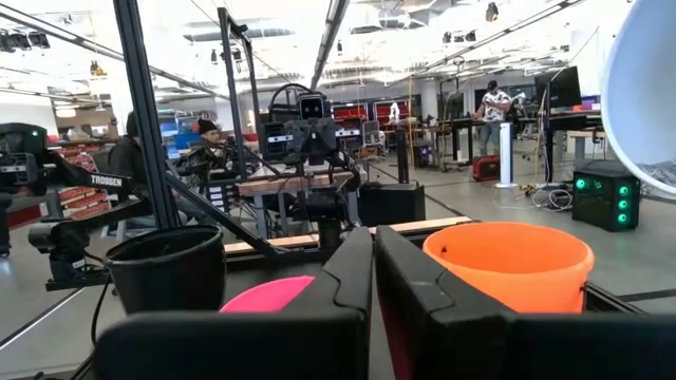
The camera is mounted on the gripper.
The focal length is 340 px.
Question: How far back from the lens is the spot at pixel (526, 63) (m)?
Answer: About 5.36 m.

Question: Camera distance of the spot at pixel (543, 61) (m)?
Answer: About 5.32 m.

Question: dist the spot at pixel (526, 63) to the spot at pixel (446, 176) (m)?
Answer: About 2.17 m.

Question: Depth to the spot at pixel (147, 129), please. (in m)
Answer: About 0.71 m.

